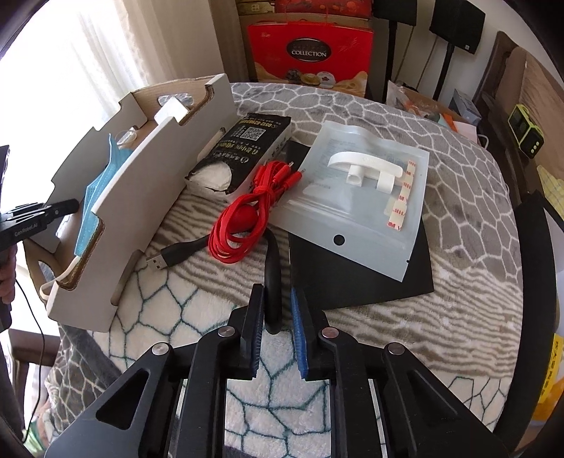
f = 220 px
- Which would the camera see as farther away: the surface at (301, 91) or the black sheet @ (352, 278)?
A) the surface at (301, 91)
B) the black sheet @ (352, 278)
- A
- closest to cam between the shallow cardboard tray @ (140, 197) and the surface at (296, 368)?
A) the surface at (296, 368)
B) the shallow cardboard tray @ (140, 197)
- A
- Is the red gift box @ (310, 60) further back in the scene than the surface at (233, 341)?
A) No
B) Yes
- B
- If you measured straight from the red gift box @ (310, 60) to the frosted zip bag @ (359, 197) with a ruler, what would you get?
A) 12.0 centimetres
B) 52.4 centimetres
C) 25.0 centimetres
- B
